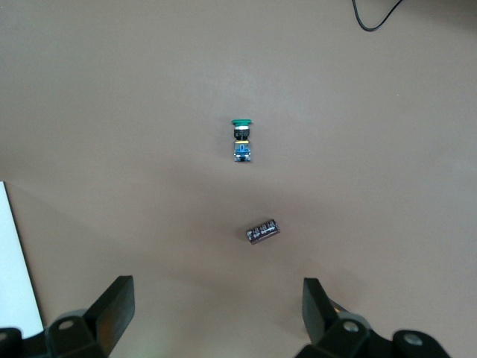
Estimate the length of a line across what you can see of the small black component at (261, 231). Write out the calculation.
Real size ~ 6.2 cm
Edges: (248, 238), (277, 225)
Size in pixels = sqrt((277 - 248)**2 + (238 - 225)**2) = 32 px
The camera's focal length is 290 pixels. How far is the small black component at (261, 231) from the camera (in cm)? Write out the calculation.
Distance from the camera = focal length * real size / size in pixels = 290 * 6.2 / 32 = 56.2 cm
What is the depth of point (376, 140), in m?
0.556
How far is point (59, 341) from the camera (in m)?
0.098
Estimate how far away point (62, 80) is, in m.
0.561
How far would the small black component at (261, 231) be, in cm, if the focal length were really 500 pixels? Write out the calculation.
Distance from the camera = focal length * real size / size in pixels = 500 * 6.2 / 32 = 96.9 cm
